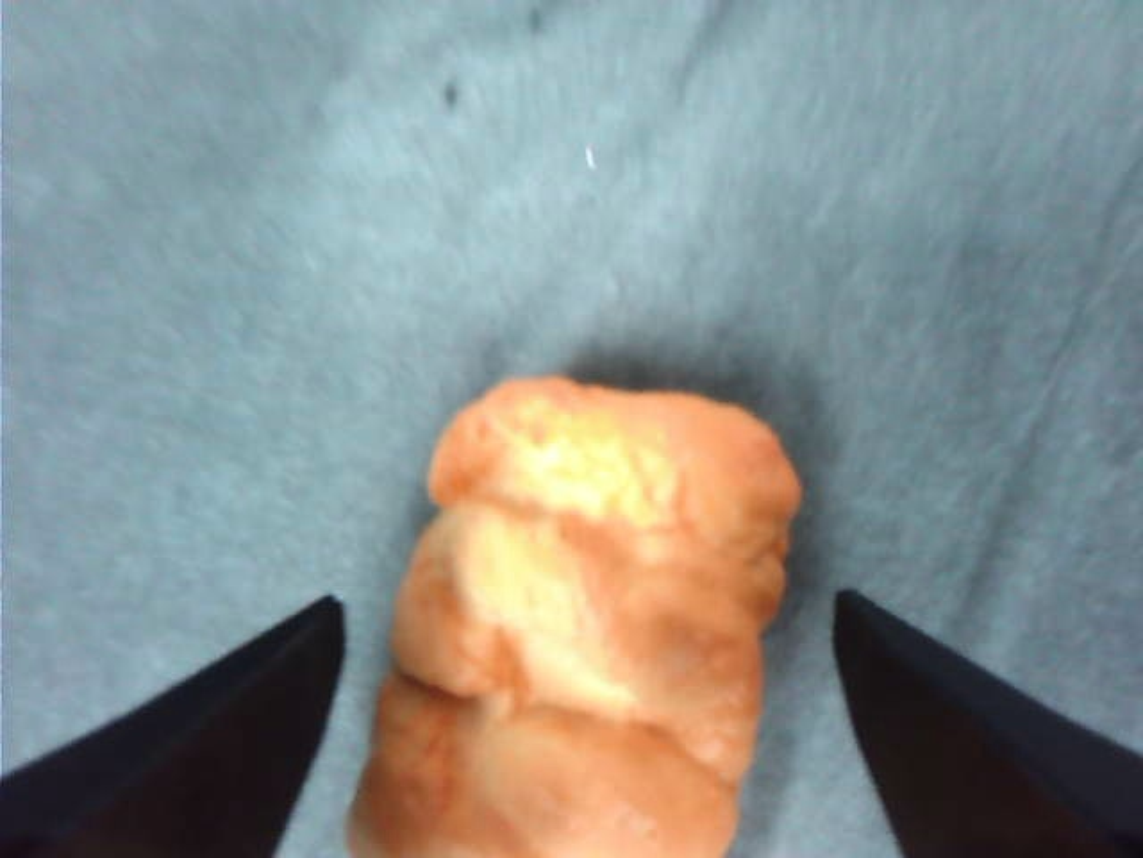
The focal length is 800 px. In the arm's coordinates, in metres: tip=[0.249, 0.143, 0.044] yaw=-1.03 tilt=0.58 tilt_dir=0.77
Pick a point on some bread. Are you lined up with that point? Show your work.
Bread: pixel (581, 644)
Going straight down, the gripper lands at: (592, 620)
Offset right in the image ~ 0.001 m
Offset up in the image ~ -0.002 m
Image right, in the arm's axes = (cos(yaw), sin(yaw)) = (cos(-1.03), sin(-1.03)) = (0.515, -0.857)
Image up, in the arm's axes = (-sin(yaw), cos(yaw)) = (0.857, 0.515)
Move = offset right * image right + offset up * image up = 0.001 * (0.515, -0.857) + (-0.002) * (0.857, 0.515) = (-0.001, -0.002) m
New position = tip + move = (0.249, 0.143) + (-0.001, -0.002) = (0.248, 0.141) m
Distance to move = sqrt((-0.001)**2 + (-0.002)**2) = 0.002 m
Lined up (within 0.02 m)? 0.002 < 0.02, so yes
